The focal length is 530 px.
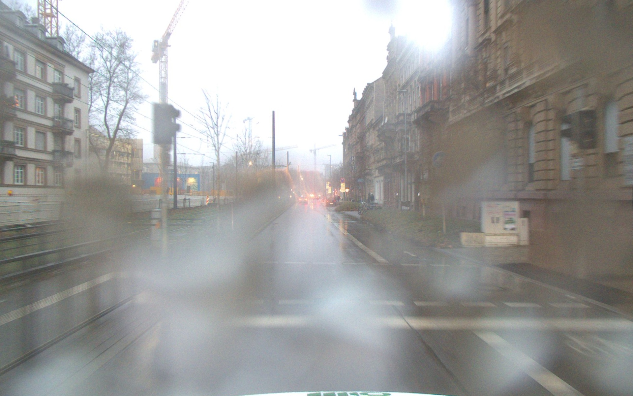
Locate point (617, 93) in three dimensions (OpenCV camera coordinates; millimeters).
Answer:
(10164, -3328, 18320)

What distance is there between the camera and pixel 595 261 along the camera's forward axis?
12.8 meters

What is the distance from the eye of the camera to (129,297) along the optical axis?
7113 mm

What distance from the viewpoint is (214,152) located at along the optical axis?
1994 cm

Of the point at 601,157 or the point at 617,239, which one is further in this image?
the point at 601,157

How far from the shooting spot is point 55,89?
51760 millimetres

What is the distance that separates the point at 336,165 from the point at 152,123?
55.4 meters

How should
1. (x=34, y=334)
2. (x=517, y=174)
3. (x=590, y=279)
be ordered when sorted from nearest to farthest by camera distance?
(x=34, y=334) → (x=590, y=279) → (x=517, y=174)

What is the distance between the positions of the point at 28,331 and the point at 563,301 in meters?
7.36

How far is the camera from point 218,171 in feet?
64.5

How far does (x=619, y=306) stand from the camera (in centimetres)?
795

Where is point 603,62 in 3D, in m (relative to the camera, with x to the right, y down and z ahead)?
(10.05, -4.51, 19.01)

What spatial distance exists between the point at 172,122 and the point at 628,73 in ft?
49.2

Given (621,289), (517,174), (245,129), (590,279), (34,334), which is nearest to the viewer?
(34,334)

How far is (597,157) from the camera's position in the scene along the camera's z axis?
64.5ft

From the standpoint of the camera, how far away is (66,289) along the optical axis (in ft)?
17.1

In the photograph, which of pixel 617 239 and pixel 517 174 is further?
pixel 517 174

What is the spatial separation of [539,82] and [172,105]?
1847cm

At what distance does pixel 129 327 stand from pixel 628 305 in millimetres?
7072

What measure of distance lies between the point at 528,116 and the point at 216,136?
588 inches

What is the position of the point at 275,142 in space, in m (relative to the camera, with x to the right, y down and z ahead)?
(-4.70, -5.07, 54.43)

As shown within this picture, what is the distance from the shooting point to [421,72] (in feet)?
60.1

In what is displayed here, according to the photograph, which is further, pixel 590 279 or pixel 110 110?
pixel 110 110
